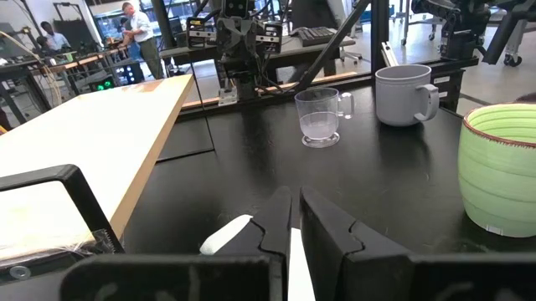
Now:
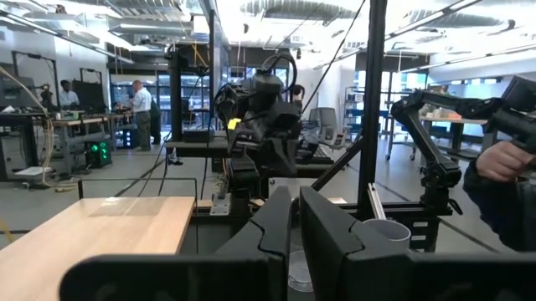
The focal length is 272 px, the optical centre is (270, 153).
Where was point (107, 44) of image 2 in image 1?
out of view
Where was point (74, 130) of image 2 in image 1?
[74, 73]
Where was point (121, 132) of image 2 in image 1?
[122, 69]
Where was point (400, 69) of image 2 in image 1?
out of view
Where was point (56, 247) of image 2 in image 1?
[56, 123]
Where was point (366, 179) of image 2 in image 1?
[379, 40]
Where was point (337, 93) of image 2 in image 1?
out of view
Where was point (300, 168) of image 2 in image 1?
[306, 52]
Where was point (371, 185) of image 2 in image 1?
[385, 44]
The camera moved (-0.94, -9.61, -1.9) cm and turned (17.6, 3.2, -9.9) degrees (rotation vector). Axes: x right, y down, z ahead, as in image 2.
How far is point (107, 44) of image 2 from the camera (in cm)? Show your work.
Match in image 1: out of view, so can't triangulate
Depth by eye ~ 492.9 cm
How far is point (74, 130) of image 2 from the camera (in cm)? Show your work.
Match in image 1: (74, 73)
Lens distortion: small
Without the rotation = (74, 73) rotated by (-17.6, -3.2, 9.9) degrees = (72, 124)
Shift in y = 124 - 130 = -6 px, too small to triangulate
Depth by eye ~ 447.5 cm
